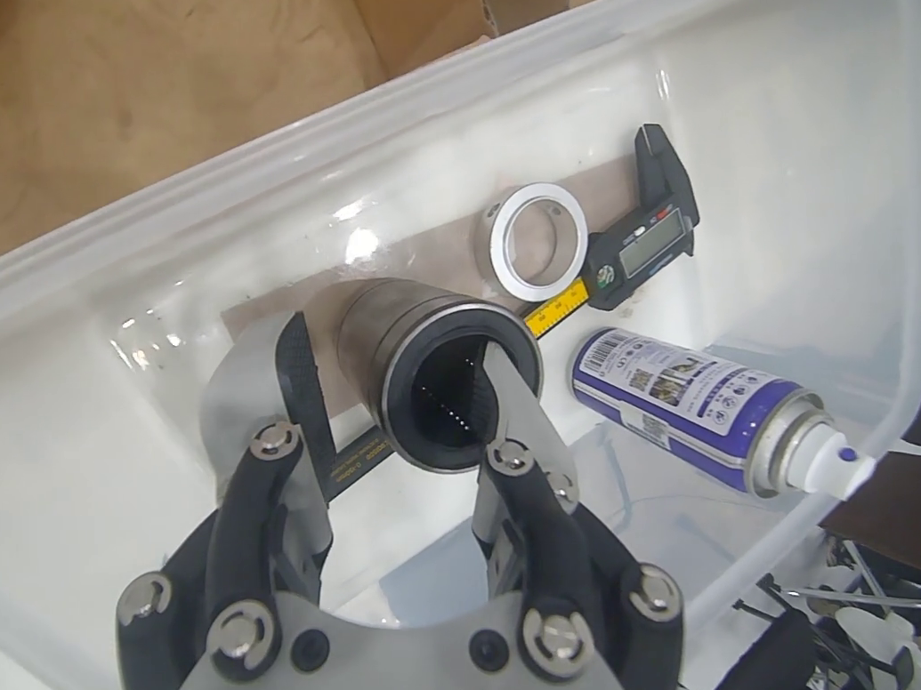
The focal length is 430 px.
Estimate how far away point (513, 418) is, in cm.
10.5
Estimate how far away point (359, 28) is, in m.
0.151
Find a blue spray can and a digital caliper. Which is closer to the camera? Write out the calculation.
Blue spray can: at (682, 412), depth ≈ 16.0 cm
Digital caliper: at (644, 234), depth ≈ 19.7 cm
Compare the depths: 16.0 < 19.7
Closer: blue spray can
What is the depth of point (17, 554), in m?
0.157
